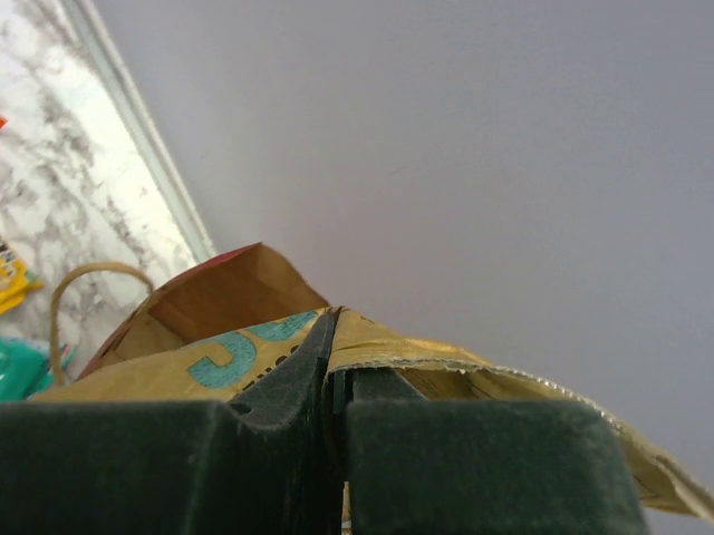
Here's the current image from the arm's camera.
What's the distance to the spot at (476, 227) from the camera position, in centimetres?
Roughly 44.6 cm from the viewpoint.
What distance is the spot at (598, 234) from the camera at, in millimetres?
The spot at (598, 234) sits about 391 mm away.
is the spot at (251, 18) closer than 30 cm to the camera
nope
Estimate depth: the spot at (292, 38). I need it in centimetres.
Approximately 47.5 cm.
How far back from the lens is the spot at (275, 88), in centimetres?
The camera is 51.0 cm from the spot at (275, 88).
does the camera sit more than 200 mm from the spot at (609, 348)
yep
